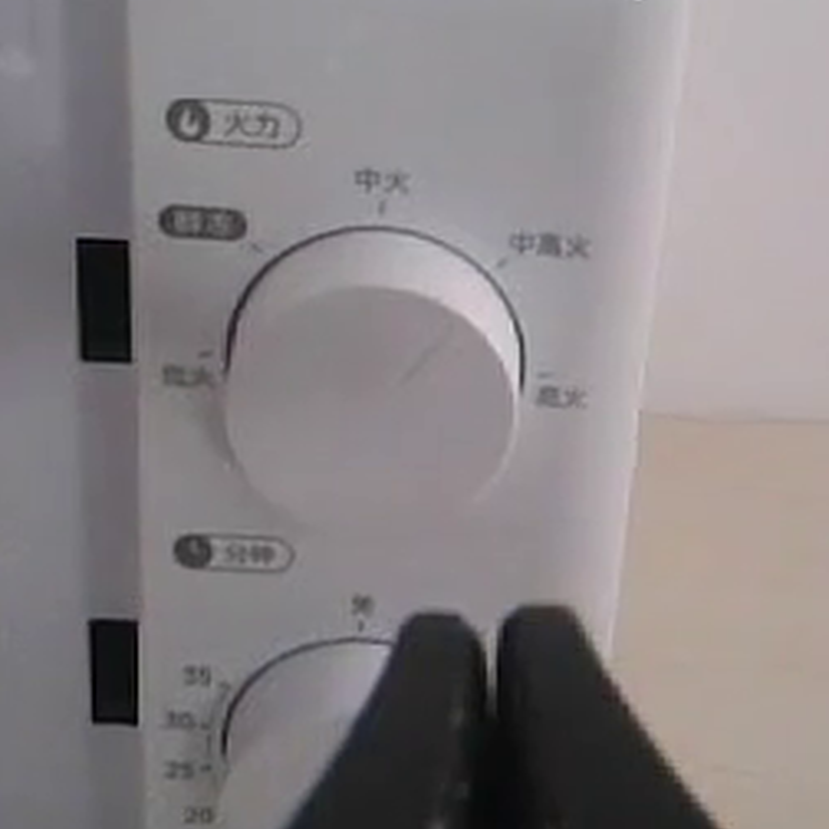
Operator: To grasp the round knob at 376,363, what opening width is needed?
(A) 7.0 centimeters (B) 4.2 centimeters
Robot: B
